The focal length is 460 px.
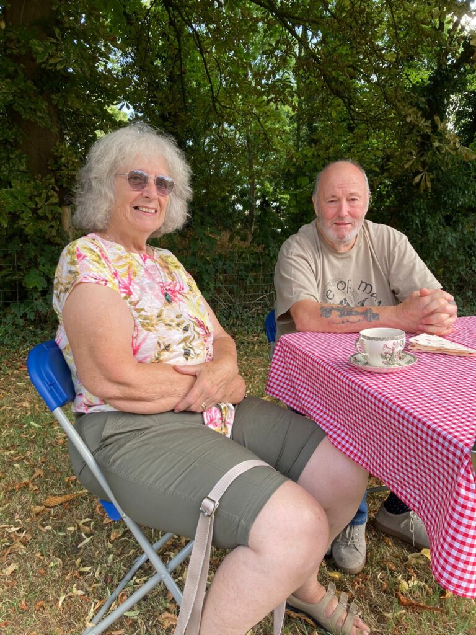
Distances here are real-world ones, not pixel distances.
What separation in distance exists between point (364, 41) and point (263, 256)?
9.25 feet

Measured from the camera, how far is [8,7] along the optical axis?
4637 millimetres

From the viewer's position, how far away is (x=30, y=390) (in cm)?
446

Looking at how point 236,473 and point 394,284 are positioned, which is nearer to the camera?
point 236,473

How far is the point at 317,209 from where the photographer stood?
252cm

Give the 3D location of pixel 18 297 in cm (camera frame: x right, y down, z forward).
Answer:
(-273, -24, 572)

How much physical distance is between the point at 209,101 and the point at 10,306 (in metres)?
3.71

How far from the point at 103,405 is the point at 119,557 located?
1.05 metres

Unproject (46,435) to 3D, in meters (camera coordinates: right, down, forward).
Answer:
(-1.47, 0.90, 3.52)

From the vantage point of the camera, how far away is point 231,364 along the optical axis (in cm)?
187

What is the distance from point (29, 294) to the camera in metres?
5.72

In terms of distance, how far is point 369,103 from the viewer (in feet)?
18.0

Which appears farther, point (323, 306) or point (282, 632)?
point (323, 306)

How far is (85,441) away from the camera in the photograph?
1.55 metres

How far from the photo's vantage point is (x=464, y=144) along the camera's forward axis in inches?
324

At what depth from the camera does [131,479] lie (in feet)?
4.64

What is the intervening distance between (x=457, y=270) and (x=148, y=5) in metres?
6.19

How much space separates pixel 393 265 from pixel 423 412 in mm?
1394

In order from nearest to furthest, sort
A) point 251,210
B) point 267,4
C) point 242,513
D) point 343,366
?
point 242,513 < point 343,366 < point 267,4 < point 251,210

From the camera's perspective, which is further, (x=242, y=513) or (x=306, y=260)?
(x=306, y=260)

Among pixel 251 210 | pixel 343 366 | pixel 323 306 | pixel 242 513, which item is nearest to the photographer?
pixel 242 513

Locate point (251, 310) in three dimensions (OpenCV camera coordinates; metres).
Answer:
(0.20, -0.10, 6.64)

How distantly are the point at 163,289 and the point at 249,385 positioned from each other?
9.79ft
